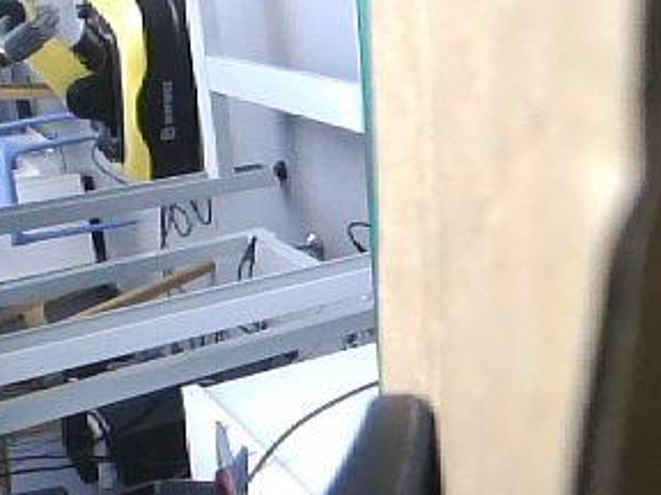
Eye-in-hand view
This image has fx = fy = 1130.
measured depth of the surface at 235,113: 331.2 cm
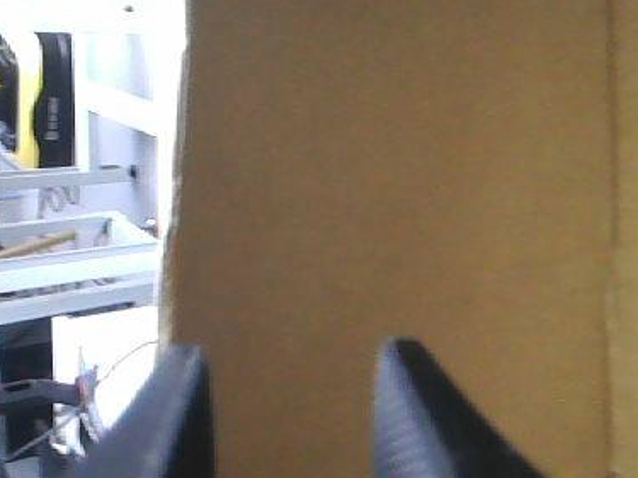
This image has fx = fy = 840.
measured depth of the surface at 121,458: 8.7 cm
